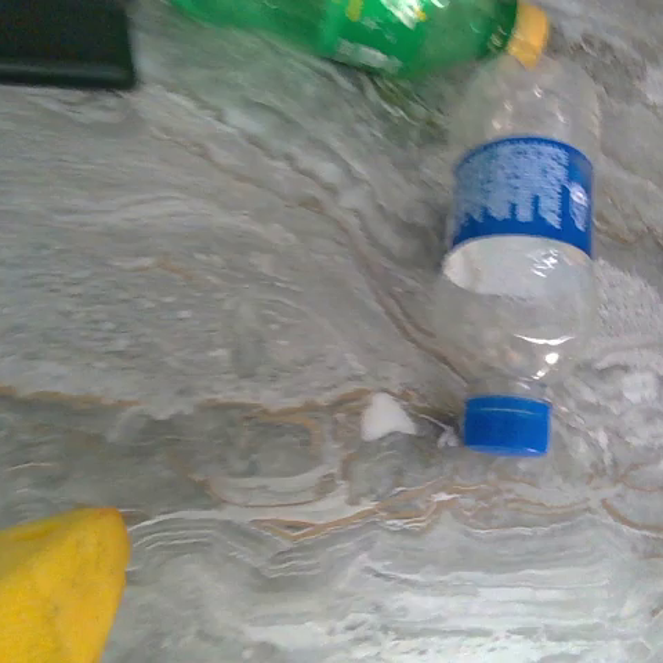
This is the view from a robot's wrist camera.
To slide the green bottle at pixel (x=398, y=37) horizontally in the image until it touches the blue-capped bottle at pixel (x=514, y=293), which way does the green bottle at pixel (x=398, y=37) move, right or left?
right
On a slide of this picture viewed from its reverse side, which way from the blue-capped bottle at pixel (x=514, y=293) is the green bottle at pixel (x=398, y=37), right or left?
right
